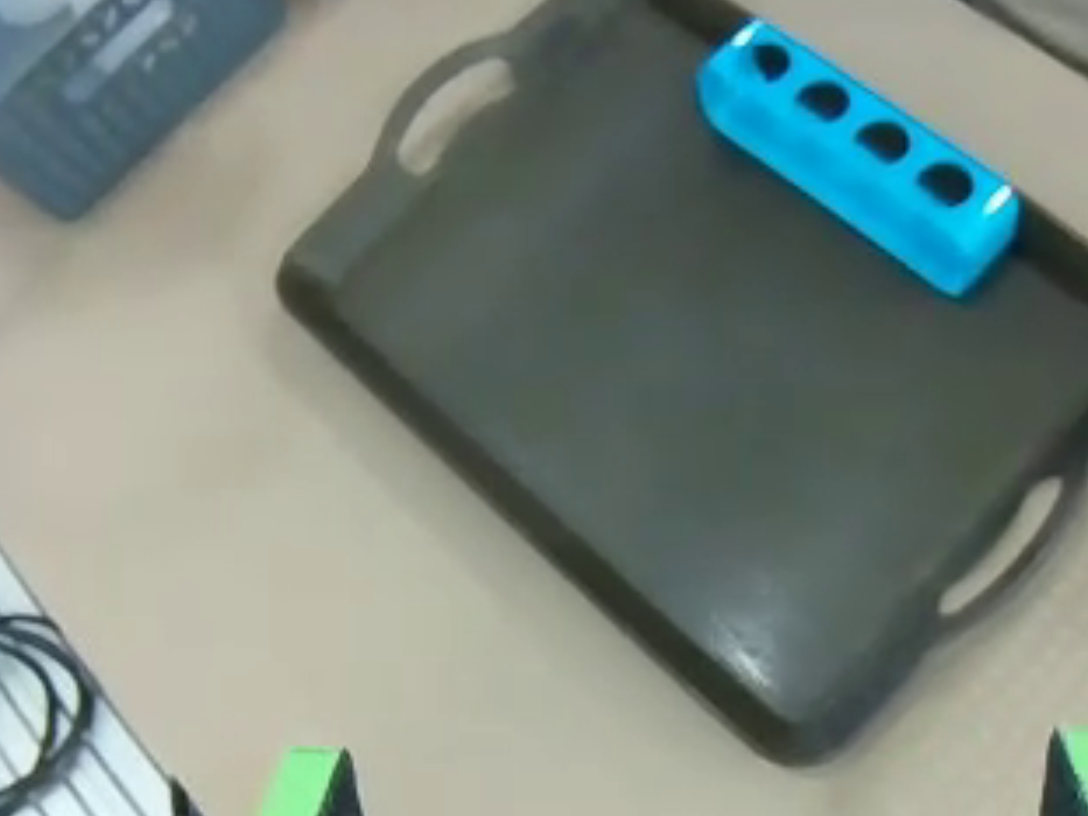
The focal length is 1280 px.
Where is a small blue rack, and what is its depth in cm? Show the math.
Pixel: (816, 127)
Edge pixels: (716, 52), (998, 254)
Size in the image = √((998 - 716)² + (254 - 52)²) = 347 px
Real size ≈ 17.3 cm
Distance from the camera = focal length × real size / size in the image = 1280 × 17.3 / 347 = 63.8 cm
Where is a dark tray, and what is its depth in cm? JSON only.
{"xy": [718, 400], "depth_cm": 62.1}
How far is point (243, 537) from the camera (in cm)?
64.2
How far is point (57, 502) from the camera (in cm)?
66.8
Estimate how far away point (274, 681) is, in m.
0.611
